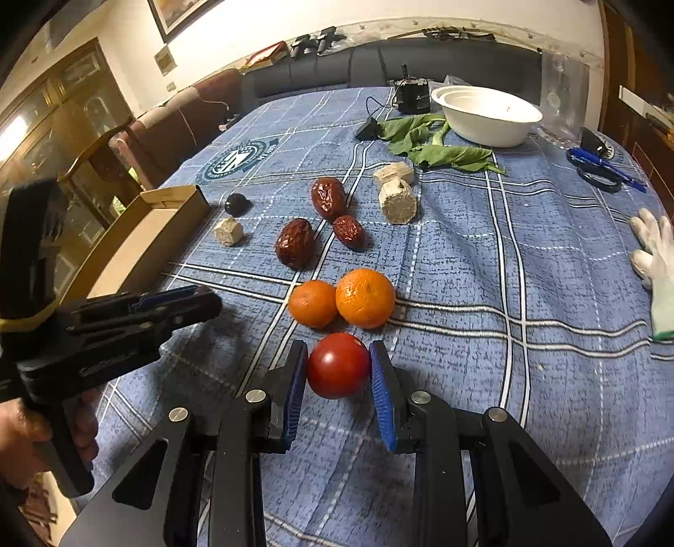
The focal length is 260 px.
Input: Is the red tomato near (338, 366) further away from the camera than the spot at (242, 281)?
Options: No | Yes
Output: No
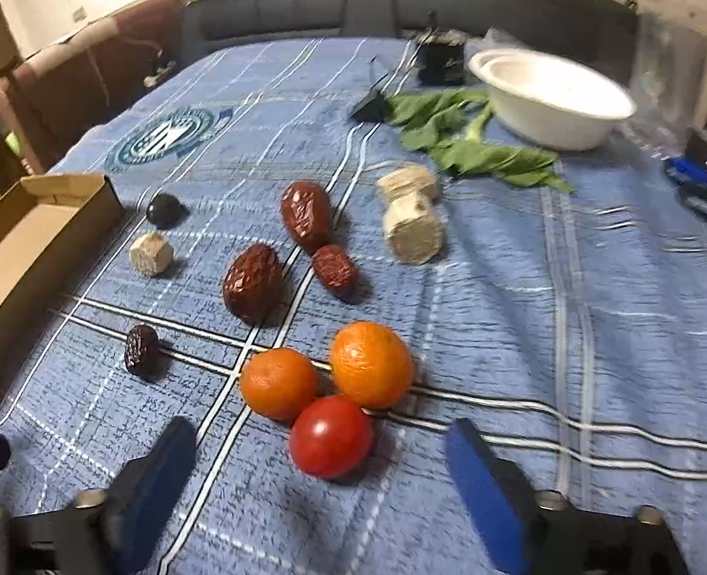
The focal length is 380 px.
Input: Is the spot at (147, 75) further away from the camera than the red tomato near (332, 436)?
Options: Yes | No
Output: Yes
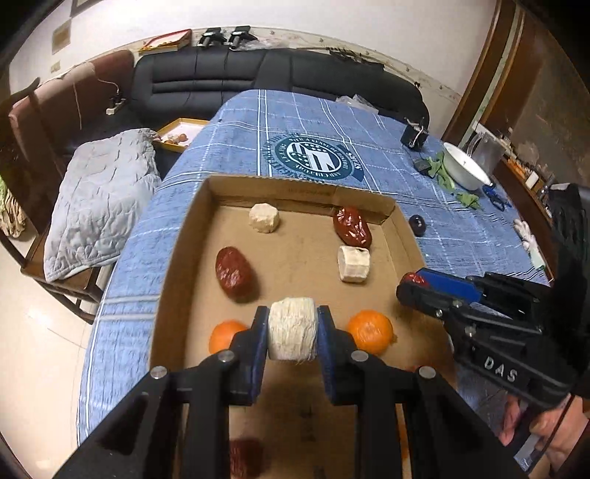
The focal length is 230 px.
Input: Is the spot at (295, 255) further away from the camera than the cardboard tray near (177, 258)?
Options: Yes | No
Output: Yes
